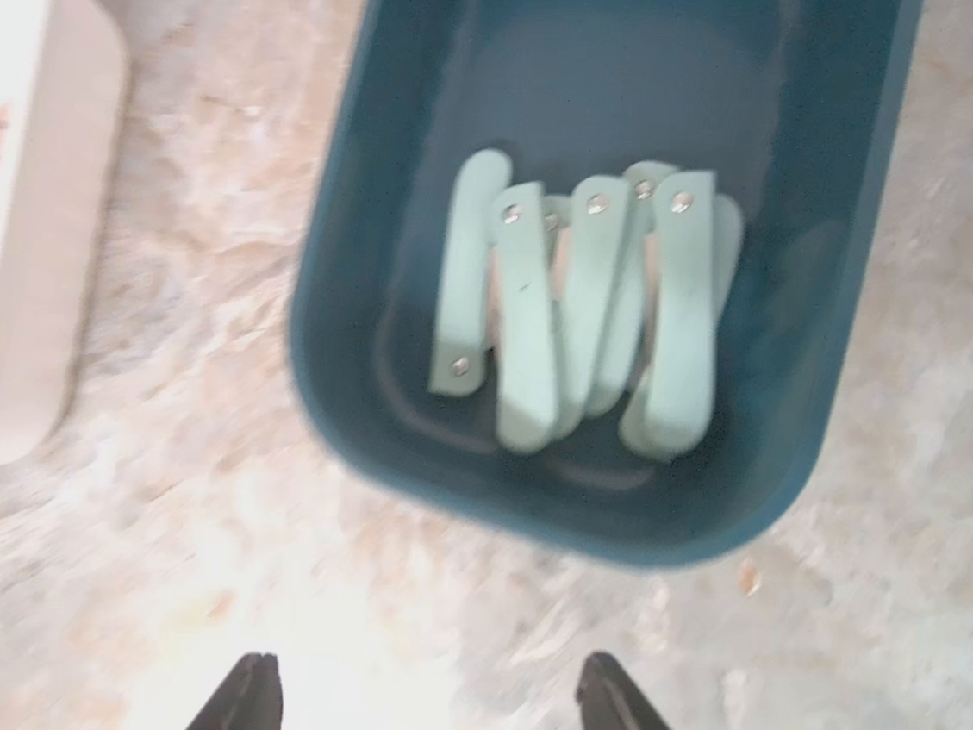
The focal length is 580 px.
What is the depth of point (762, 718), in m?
0.216
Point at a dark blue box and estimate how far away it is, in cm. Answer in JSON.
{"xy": [381, 159], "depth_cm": 23.8}
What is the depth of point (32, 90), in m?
0.239
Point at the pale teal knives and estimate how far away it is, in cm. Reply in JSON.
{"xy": [525, 310], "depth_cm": 22.8}
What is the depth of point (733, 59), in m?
0.235
